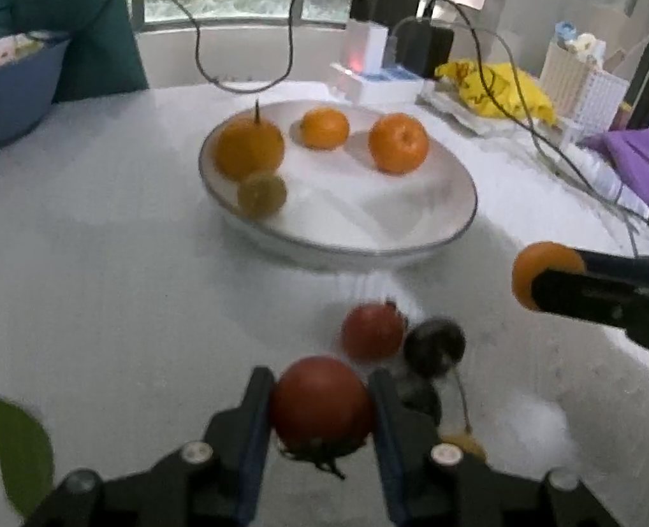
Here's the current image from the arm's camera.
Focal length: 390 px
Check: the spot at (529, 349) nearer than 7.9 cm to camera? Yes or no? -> No.
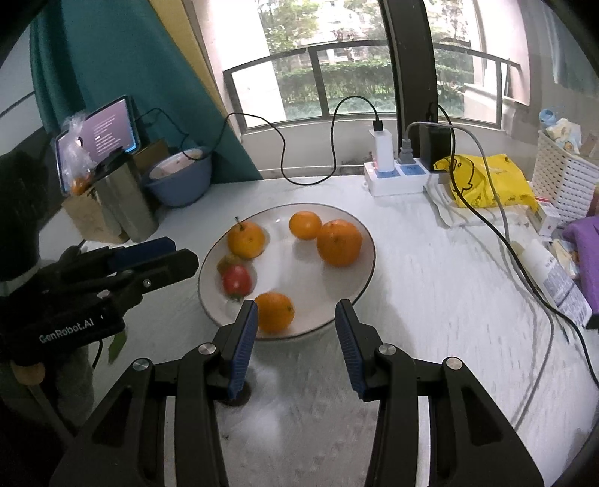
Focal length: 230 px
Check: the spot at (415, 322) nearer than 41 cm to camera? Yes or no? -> Yes.
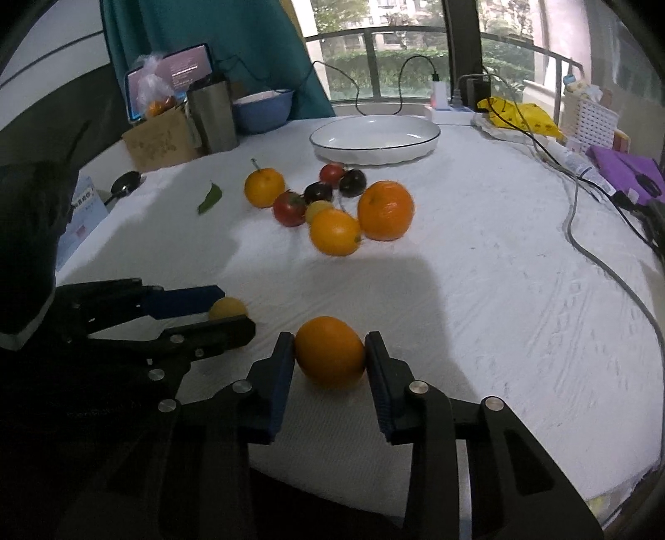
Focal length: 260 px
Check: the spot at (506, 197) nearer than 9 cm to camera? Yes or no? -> No.
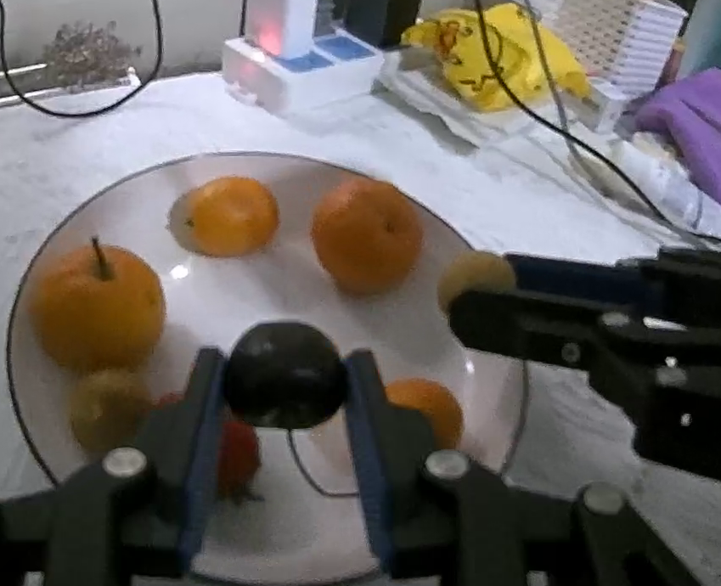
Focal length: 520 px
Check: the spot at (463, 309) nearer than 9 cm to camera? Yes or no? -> No.
